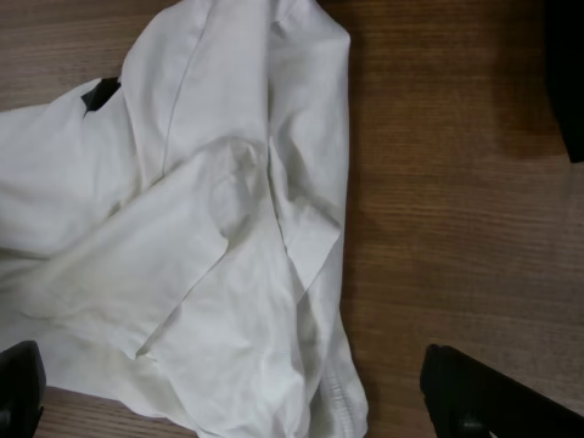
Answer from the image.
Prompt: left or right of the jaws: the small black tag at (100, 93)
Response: Left.

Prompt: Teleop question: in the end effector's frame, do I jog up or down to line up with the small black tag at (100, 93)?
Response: Up.

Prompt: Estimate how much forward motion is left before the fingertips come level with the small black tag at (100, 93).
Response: 17.5 cm.

